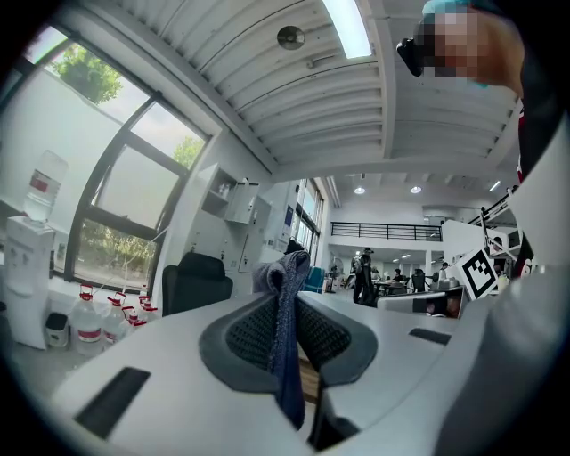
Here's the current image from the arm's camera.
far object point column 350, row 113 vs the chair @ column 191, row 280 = Point column 350, row 113
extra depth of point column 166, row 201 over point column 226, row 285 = 317 millimetres
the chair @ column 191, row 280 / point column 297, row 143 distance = 2291 millimetres
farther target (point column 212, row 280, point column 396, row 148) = Point column 396, row 148
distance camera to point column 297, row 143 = 2017 millimetres
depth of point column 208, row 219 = 1078 millimetres
